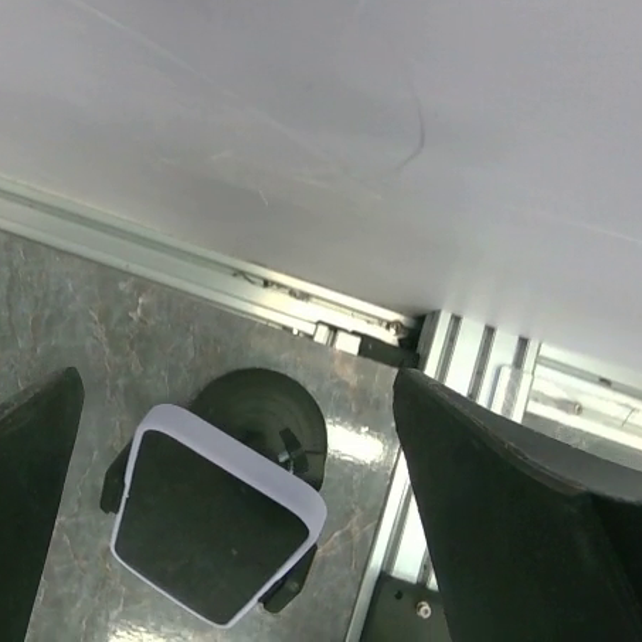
Using clock directions with 12 straight ahead, is the aluminium rail located at (145, 254) nearer 3 o'clock or 9 o'clock for someone in front of the camera facing it?
3 o'clock
Of the right or left border of the picture, which does the aluminium rail located at (145, 254) sit nearer to?
left
